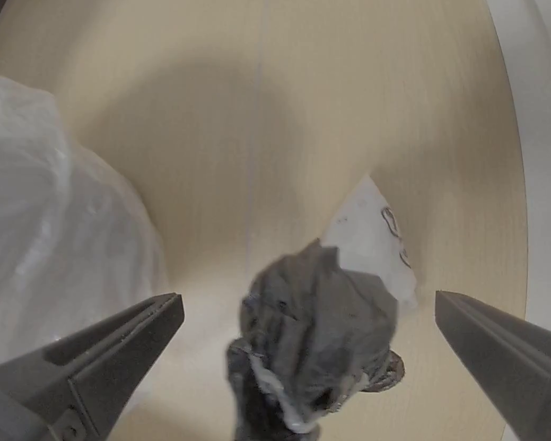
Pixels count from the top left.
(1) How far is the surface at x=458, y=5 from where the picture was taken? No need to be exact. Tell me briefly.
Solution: The depth of the surface at x=458, y=5 is 20 cm.
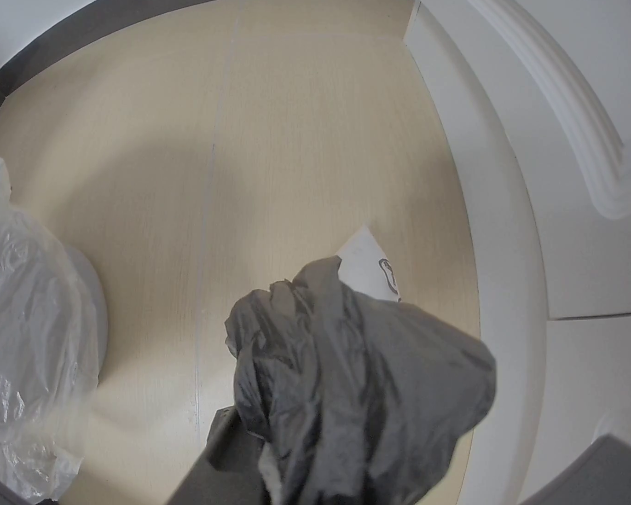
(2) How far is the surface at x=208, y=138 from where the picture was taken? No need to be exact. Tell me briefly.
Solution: The depth of the surface at x=208, y=138 is 23 cm.
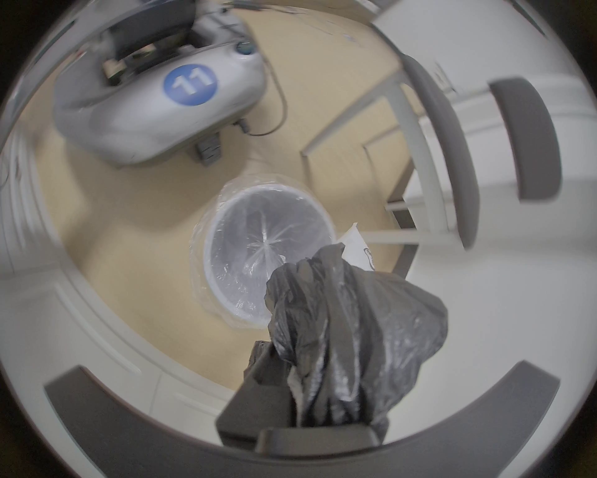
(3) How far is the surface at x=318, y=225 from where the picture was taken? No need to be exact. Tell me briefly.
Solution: The depth of the surface at x=318, y=225 is 30 cm.
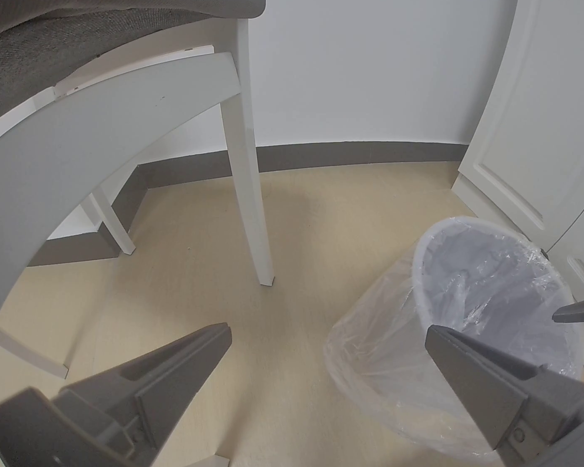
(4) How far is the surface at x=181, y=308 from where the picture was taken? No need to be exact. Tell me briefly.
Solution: The depth of the surface at x=181, y=308 is 40 cm.
